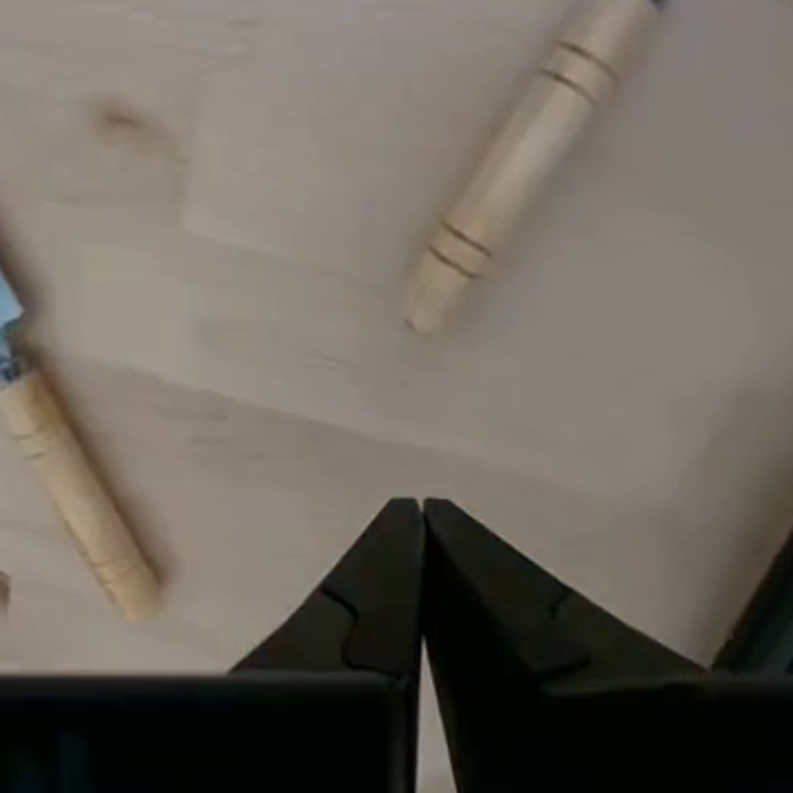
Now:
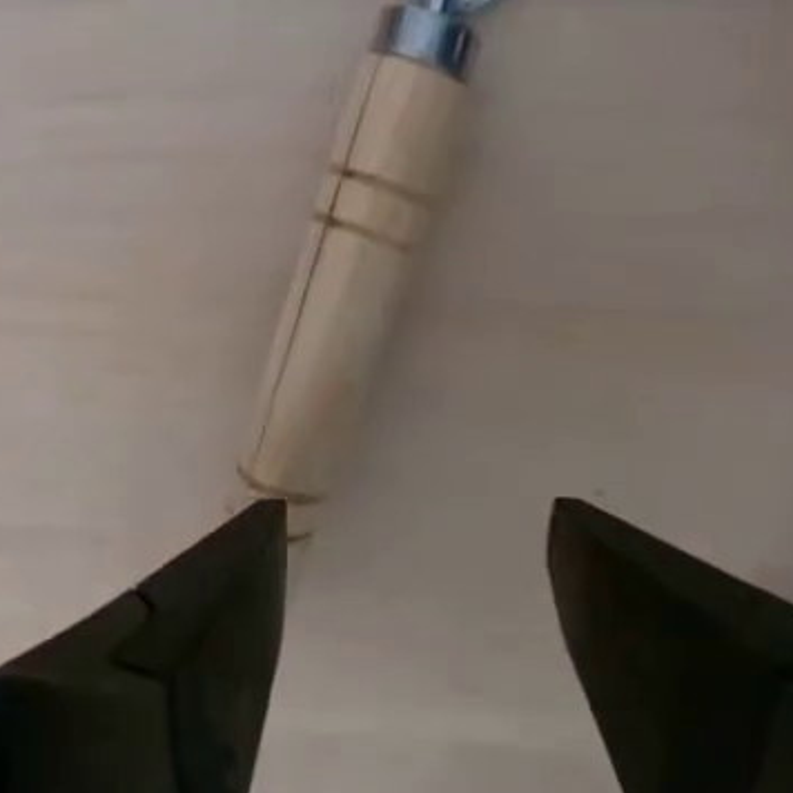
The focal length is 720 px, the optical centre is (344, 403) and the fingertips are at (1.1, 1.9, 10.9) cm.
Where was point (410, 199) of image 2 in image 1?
[608, 73]
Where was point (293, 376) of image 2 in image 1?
[510, 169]
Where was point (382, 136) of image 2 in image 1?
[602, 31]
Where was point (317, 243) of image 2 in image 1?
[546, 89]
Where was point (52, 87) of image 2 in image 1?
out of view
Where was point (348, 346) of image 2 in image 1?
[541, 158]
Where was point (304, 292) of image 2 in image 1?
[528, 119]
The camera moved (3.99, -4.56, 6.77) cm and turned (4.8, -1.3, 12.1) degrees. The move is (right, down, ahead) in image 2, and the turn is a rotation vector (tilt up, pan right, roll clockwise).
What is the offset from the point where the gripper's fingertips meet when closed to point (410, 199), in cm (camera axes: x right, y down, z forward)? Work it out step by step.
Same point in image 1: (608, 73)
Lens distortion: small
With the camera's turn undone = (608, 73) rotated by (-4.8, 1.3, -12.1) degrees = (550, 93)
Parallax in x = 550 - 410 = 140 px
Pixels from centre = 550 - 344 = 206 px
Depth = (focal length * move right - pixels from centre * move ahead) / parallax = (720 * 3.99 - 206 * 6.77) / 140 = (2872.8 - 1394.62) / 140 = 1478.18 / 140 = 10.6 cm
Right of the camera = (x - centre x) * depth / focal length = (410 - 344) * 10.6 / 720 = 1.0 cm
Down from the camera = (y - centre y) * depth / focal length = (199 - 403) * 10.6 / 720 = -3.0 cm
From the fingertips = (right, down, depth) - fingertips = (1.0, -3.0, 10.6) - (1.1, 1.9, 10.9) = (-0.1, -4.9, -0.3) cm
Between the fingers? no
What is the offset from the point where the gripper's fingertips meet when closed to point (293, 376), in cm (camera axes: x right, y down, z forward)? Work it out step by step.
Same point in image 1: (510, 169)
Lens distortion: small
With the camera's turn undone = (510, 169) rotated by (-4.8, 1.3, -12.1) degrees = (477, 202)
Parallax in x = 477 - 293 = 184 px
Pixels from centre = 477 - 344 = 133 px
Depth = (focal length * move right - pixels from centre * move ahead) / parallax = (720 * 3.99 - 133 * 6.77) / 184 = (2872.8 - 900.41) / 184 = 1972.39 / 184 = 10.7 cm
Right of the camera = (x - centre x) * depth / focal length = (293 - 344) * 10.7 / 720 = -0.8 cm
Down from the camera = (y - centre y) * depth / focal length = (376 - 403) * 10.7 / 720 = -0.4 cm
From the fingertips = (right, down, depth) - fingertips = (-0.8, -0.4, 10.7) - (1.1, 1.9, 10.9) = (-1.9, -2.3, -0.2) cm
Between the fingers? no
